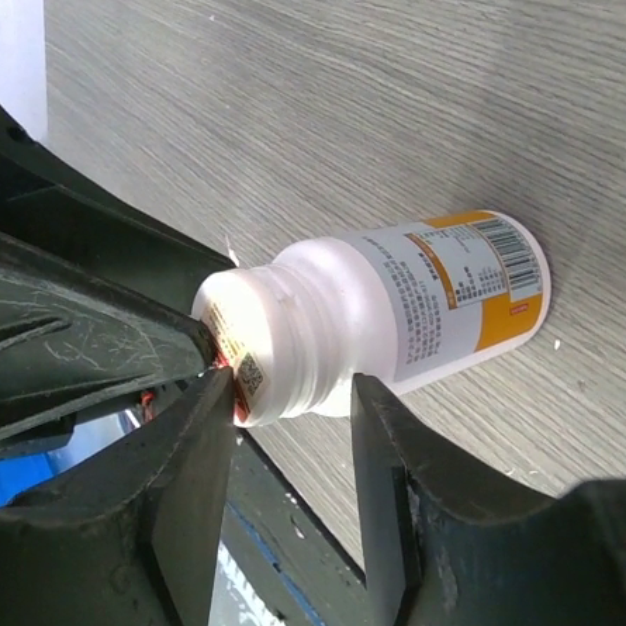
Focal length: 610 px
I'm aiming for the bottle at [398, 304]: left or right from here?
Right, judging by the image.
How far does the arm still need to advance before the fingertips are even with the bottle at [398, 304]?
The bottle at [398, 304]: 1.7 cm.
